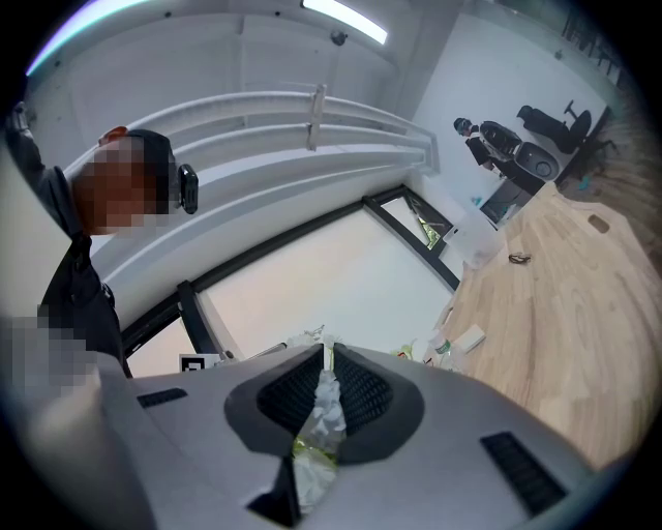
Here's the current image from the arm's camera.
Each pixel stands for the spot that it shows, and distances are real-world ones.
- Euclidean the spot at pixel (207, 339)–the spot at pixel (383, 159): 2.15 m
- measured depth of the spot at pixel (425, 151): 1.94 m
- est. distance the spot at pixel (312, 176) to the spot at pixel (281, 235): 0.49 m
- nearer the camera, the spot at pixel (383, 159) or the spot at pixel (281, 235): the spot at pixel (281, 235)
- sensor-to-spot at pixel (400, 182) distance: 1.75 m
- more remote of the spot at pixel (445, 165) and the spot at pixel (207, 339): the spot at pixel (445, 165)
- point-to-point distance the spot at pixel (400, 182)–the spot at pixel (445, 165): 1.01 m
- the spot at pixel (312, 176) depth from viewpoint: 1.05 m
